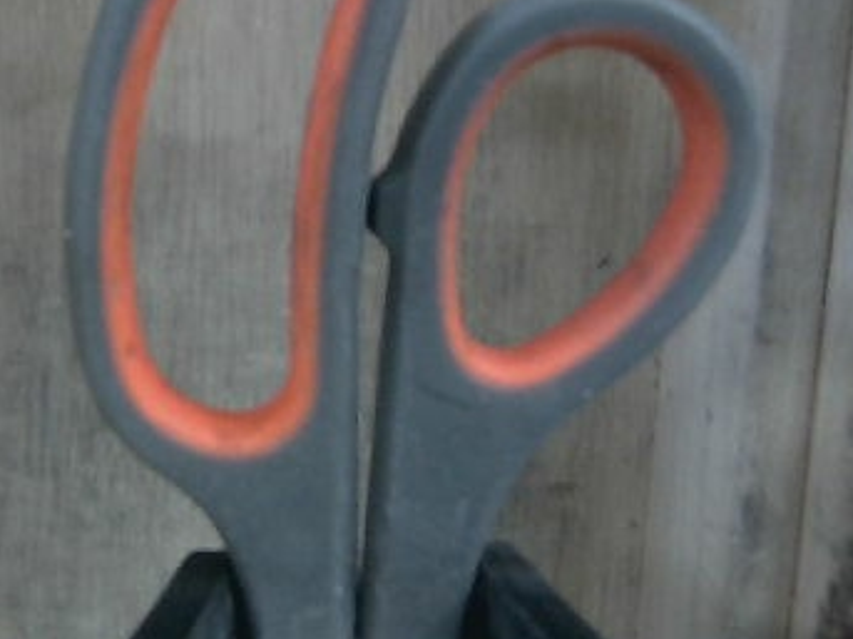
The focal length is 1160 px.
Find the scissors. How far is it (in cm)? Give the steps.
Location: (351, 635)
Edges: (72, 135), (554, 429)
Apparent size = sqrt((554 - 72)^2 + (429 - 135)^2) = 565 px
Real size ≈ 6.9 cm
Distance = focal length * real size / apparent size = 1160 * 6.9 / 565 = 14.2 cm
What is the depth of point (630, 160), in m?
0.201
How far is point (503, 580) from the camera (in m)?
0.140
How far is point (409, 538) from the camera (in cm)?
14.2
